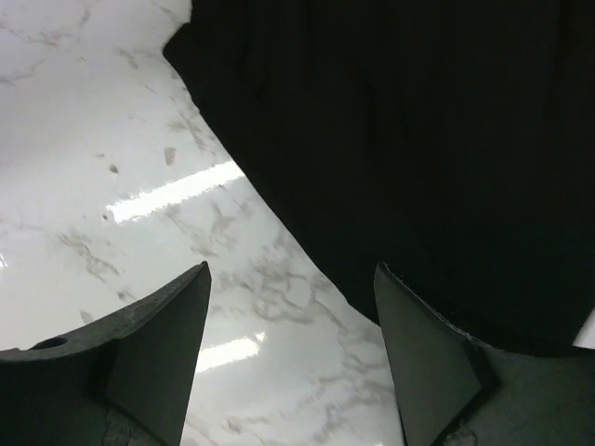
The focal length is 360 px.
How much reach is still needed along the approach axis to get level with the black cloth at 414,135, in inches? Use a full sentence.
The remaining forward travel before the fingers are even with the black cloth at 414,135 is 3.2in.
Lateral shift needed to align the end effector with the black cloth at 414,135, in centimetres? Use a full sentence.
The side offset from the fingertips to the black cloth at 414,135 works out to 6.6cm to the right.
